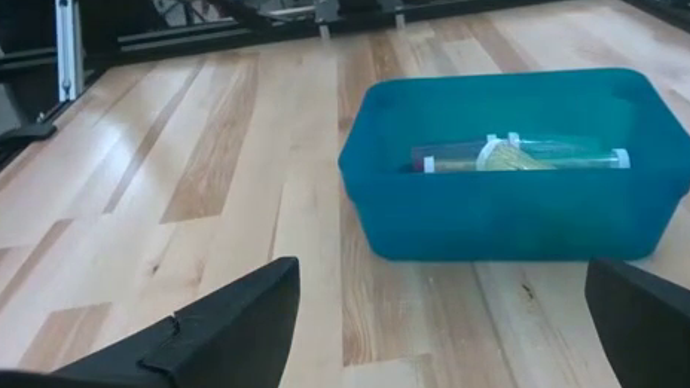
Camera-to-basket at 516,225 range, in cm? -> Around 26.1 centimetres.
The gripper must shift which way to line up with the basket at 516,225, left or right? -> Right.
